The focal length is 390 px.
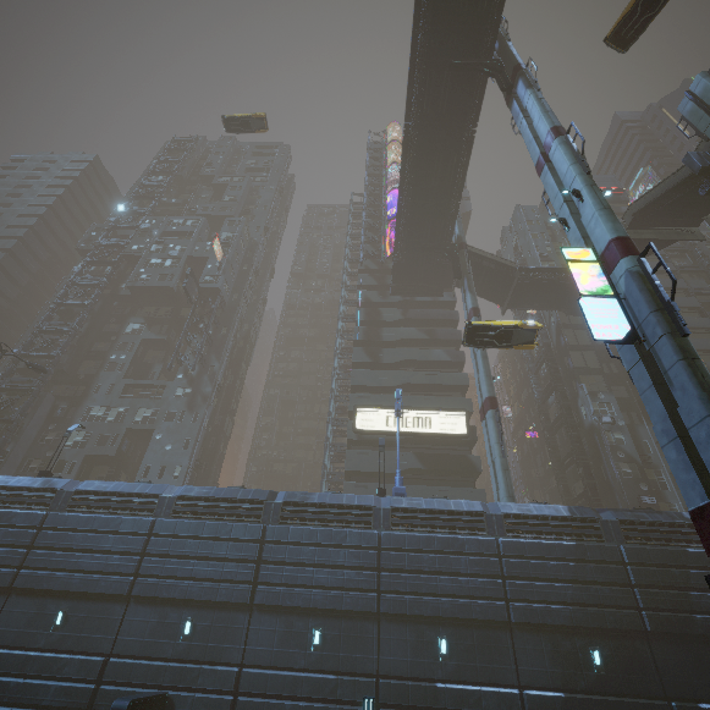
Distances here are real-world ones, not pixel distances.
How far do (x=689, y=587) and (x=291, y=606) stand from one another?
18.8m

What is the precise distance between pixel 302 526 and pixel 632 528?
1738 centimetres

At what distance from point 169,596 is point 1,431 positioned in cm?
3302

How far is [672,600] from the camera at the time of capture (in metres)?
18.2

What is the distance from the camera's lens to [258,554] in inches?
766

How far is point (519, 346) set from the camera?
23.5 meters

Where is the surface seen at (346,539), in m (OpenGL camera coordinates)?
(-0.45, -9.49, -19.85)

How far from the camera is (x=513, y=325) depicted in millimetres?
22919

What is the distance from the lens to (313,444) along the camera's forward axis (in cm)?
6634

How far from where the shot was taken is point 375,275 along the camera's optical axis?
4988 cm

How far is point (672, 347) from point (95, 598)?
2570 centimetres

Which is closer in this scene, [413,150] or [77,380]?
[413,150]

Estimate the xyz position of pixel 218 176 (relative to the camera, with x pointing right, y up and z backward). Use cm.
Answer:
(-2365, 3070, -6779)

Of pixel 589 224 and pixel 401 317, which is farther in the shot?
pixel 401 317

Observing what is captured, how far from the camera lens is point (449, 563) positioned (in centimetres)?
1914

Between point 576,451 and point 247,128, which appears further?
point 247,128

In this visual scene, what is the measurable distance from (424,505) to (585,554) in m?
8.06

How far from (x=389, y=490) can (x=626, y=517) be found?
1691 centimetres

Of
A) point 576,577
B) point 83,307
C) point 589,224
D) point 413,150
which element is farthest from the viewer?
point 83,307

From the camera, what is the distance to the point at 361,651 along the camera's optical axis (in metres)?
17.1

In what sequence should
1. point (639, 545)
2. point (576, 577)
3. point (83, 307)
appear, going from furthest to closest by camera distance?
point (83, 307) > point (639, 545) > point (576, 577)

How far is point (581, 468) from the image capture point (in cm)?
3761

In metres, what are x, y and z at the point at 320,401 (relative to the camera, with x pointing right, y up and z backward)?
(-6.06, -8.22, -68.41)
